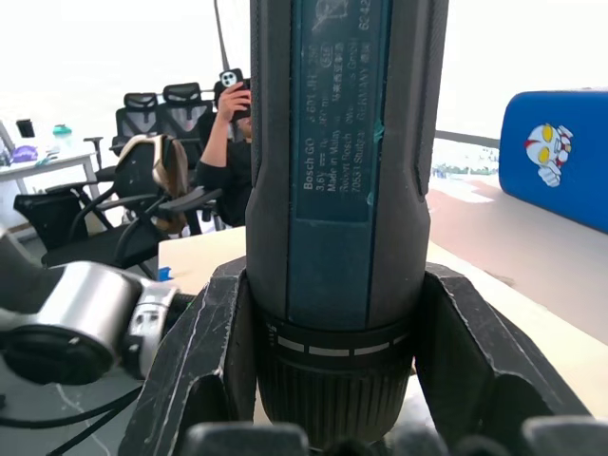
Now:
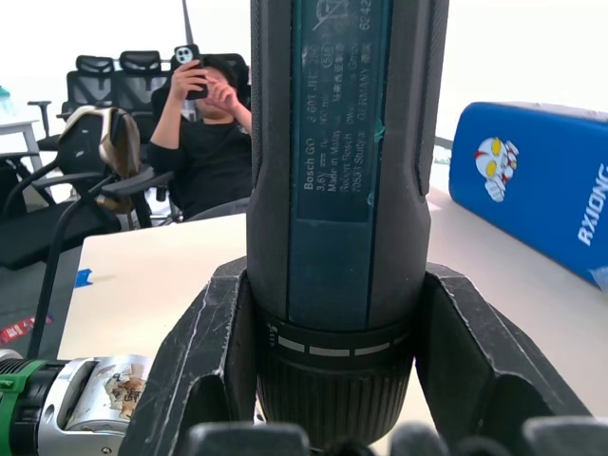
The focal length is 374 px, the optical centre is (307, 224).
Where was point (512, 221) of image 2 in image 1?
[571, 205]
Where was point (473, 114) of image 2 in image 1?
[520, 104]
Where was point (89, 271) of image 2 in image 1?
[169, 268]
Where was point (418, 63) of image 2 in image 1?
on the gripper
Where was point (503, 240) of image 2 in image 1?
[562, 224]
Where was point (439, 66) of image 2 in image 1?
on the gripper
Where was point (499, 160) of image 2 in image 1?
[551, 145]
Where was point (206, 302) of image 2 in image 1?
on the gripper
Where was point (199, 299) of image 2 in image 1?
on the gripper
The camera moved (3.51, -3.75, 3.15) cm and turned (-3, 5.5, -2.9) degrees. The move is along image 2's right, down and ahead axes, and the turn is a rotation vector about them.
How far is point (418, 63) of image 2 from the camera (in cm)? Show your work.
In image 1: it moves with the camera, so can't triangulate
Estimated depth ≈ 6.0 cm
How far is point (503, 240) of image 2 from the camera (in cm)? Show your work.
In image 1: (562, 224)
Lens distortion: small
Without the rotation = (562, 224) rotated by (3, -5.5, 2.9) degrees = (513, 216)
Shift in y = 216 - 240 = -24 px
Pixels from centre = 216 - 224 = -8 px
Depth = (focal length * move down - pixels from centre * move ahead) / shift = (374 * (-3.75) - (-8) * 3.15) / (-24) = (-1402.5 - (-25.2)) / (-24) = -1377.3 / (-24) = 57.4 cm
